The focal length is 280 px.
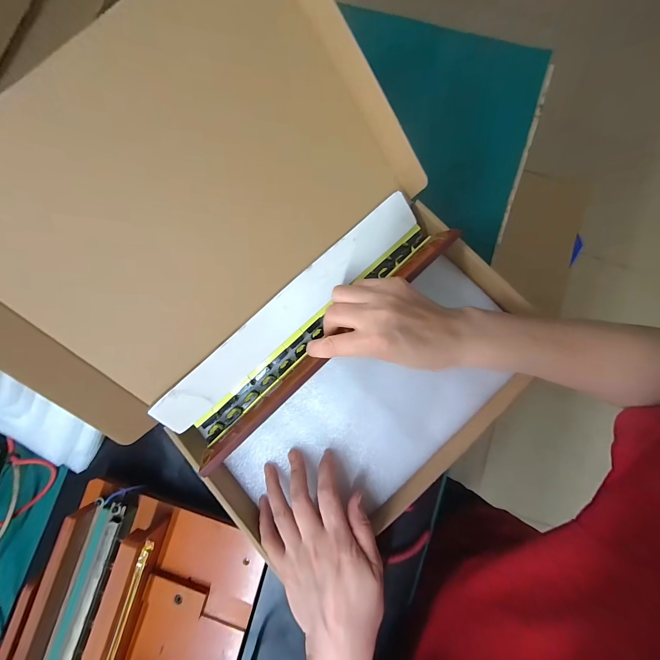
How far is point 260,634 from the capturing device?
0.298m

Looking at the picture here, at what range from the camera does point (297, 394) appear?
31.3cm

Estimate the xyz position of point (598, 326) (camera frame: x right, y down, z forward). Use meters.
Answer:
(0.236, -0.003, 0.249)

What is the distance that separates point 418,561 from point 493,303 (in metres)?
0.289

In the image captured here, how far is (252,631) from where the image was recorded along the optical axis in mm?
299

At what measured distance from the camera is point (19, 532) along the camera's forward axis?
322mm

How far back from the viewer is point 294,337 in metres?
0.299

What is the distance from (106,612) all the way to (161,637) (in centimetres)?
7.8

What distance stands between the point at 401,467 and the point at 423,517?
6.2cm

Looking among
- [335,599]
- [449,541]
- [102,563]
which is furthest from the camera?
[449,541]

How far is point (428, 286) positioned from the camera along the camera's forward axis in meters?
0.325

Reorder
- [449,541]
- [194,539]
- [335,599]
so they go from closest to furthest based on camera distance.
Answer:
[335,599] < [194,539] < [449,541]

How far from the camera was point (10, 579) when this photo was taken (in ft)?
1.052

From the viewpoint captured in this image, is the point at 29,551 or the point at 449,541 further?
the point at 449,541

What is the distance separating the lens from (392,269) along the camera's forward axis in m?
0.301

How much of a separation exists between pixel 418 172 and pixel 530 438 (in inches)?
29.32

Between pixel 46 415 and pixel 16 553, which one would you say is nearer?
pixel 46 415

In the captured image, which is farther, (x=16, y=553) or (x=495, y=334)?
(x=16, y=553)

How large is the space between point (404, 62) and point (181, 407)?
21.82 inches

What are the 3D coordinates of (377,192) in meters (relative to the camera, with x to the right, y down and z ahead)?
(0.052, -0.153, 0.314)

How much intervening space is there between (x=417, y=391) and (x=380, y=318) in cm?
11.7

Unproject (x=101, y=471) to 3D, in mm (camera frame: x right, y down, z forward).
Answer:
(-262, 161, 326)

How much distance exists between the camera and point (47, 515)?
32.3cm
